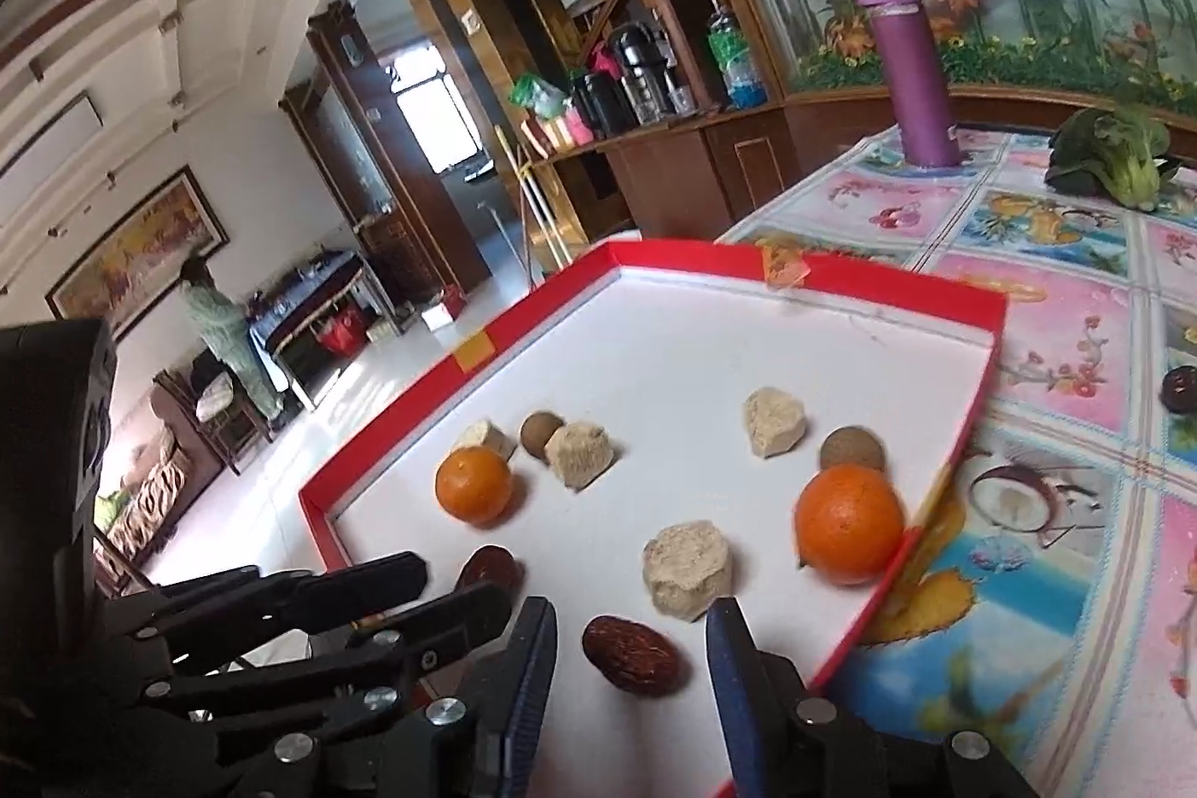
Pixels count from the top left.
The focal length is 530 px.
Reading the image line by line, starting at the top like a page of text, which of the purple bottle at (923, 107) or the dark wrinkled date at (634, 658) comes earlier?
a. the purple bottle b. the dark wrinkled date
a
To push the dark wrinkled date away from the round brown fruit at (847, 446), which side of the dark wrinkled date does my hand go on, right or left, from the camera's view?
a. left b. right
b
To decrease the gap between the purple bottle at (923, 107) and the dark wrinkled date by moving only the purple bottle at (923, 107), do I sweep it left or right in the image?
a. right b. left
b
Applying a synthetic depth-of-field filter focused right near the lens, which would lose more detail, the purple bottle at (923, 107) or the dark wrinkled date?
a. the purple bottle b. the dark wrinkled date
a
